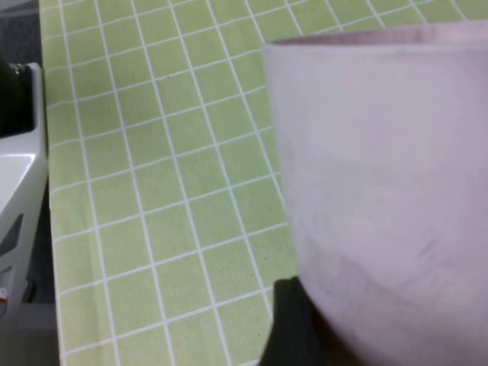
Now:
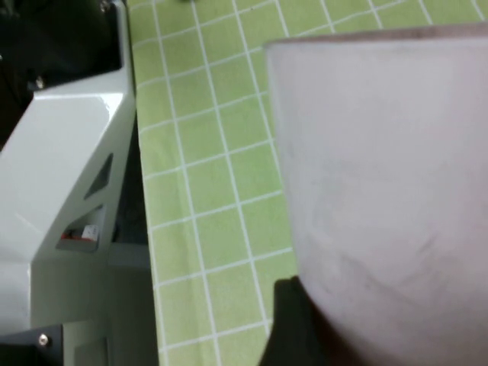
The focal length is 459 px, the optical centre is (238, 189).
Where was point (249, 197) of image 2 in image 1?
[163, 257]
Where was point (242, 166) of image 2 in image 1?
[156, 227]
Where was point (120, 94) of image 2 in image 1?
[32, 155]
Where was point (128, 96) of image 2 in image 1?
[40, 157]
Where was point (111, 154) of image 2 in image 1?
[21, 215]
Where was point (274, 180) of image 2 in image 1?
[188, 240]
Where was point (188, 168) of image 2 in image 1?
[101, 230]
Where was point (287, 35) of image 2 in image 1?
[201, 102]
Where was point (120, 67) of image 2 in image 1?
[32, 128]
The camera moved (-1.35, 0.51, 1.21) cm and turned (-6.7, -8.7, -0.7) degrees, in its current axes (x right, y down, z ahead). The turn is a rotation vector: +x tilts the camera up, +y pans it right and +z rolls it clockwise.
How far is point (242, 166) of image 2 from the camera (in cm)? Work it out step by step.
Same point in image 1: (156, 227)
Lens distortion: small
With the camera's turn undone = (156, 227) rotated by (6.7, 8.7, 0.7) degrees = (227, 172)
Disparity in x = 227 - 242 = -15 px
Pixels from centre = 227 - 238 = -11 px
Depth = (focal length × move right - pixels from centre × move ahead) / disparity = (459 × (-1.35) - (-11) × 1.21) / (-15) = (-619.65 - (-13.31)) / (-15) = -606.34 / (-15) = 40.4 cm
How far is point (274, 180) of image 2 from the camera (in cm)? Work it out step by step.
Same point in image 1: (188, 240)
Lens distortion: small
With the camera's turn undone = (188, 240) rotated by (6.7, 8.7, 0.7) degrees = (258, 186)
Disparity in x = 258 - 274 = -16 px
Pixels from centre = 258 - 238 = 20 px
Depth = (focal length × move right - pixels from centre × move ahead) / disparity = (459 × (-1.35) - 20 × 1.21) / (-16) = (-619.65 - 24.2) / (-16) = -643.85 / (-16) = 40.2 cm
